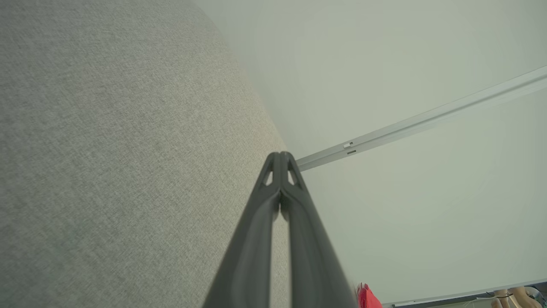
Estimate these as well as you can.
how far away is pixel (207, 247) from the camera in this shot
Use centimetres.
about 20.3 centimetres
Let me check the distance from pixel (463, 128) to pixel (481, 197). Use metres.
about 0.329 metres
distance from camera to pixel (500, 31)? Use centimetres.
about 58.5 centimetres
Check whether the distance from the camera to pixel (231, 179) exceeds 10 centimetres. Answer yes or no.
yes
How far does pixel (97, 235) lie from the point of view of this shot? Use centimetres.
about 13.5 centimetres
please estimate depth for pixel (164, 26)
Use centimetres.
about 27.3 centimetres
